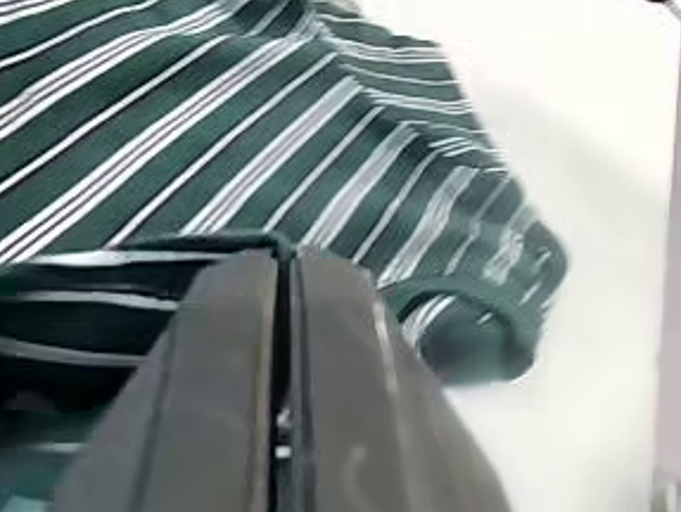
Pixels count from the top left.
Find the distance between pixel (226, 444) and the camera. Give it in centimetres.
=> 6.3cm
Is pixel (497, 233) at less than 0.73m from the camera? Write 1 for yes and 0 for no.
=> 1
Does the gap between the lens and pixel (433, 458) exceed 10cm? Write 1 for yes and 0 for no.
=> 0
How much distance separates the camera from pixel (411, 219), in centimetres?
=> 33.1cm
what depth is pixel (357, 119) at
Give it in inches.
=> 13.7in
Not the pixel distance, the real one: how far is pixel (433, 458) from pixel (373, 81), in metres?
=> 0.329m
